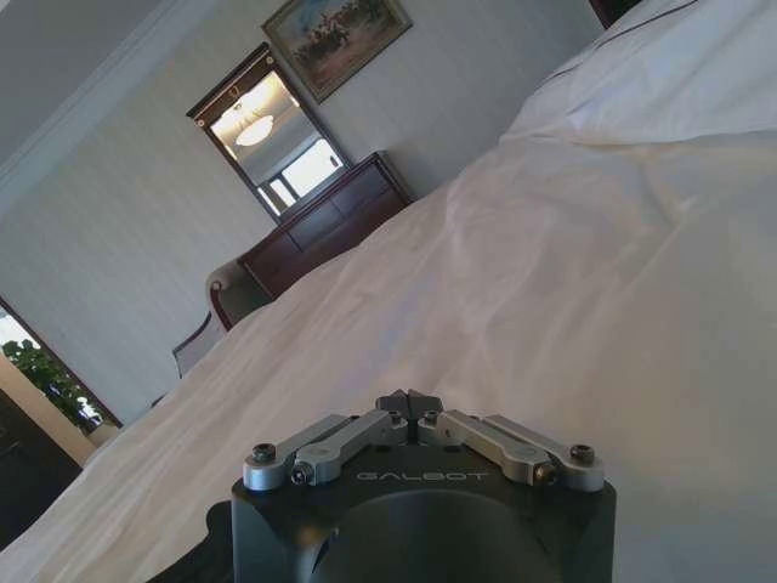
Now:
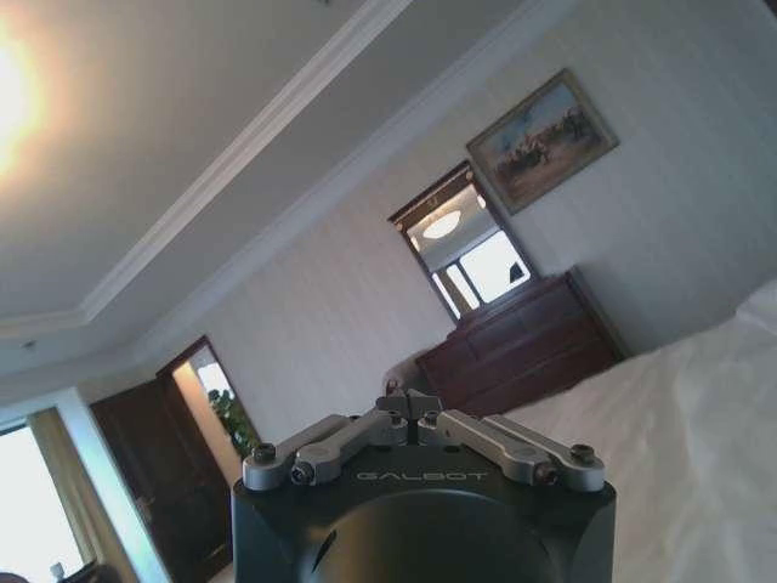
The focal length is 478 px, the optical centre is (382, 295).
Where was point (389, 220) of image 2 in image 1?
[188, 116]
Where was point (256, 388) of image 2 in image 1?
[64, 326]
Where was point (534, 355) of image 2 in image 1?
[354, 238]
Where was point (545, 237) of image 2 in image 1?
[354, 124]
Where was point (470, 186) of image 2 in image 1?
[272, 73]
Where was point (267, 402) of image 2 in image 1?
[82, 340]
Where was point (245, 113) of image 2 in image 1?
out of view
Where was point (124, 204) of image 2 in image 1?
out of view
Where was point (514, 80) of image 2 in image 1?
out of view
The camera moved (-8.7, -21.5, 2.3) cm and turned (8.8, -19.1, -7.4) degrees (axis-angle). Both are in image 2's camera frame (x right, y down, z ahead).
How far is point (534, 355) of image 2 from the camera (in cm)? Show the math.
Same point in image 1: (354, 238)
Lens distortion: small
Without the rotation = (354, 238) rotated by (-8.8, 19.1, 7.4) degrees = (519, 319)
Parallax in y = 319 − 355 = -36 px
Pixels from centre = 319 − 295 = 24 px
Depth = (focal length × move down − pixels from centre × move ahead) ÷ parallax = (478 × (-21.5) − 24 × 2.3) ÷ (-36) = (-10277 − 55.2) ÷ (-36) = -10332.2 ÷ (-36) = 287.0 cm
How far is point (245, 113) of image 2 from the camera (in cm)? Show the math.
Same point in image 1: out of view, so can't triangulate
Estimated depth ≈ 269.3 cm
